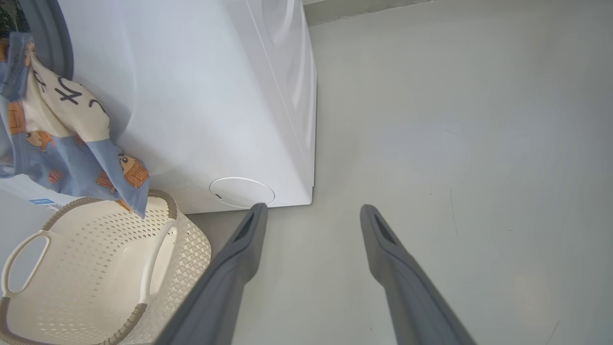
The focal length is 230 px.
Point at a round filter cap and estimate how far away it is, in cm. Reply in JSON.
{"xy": [241, 191], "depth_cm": 38.1}
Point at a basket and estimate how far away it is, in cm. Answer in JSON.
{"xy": [96, 268], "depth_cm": 45.3}
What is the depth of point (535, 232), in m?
0.327
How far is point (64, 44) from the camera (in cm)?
20.6
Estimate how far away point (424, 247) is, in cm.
35.4
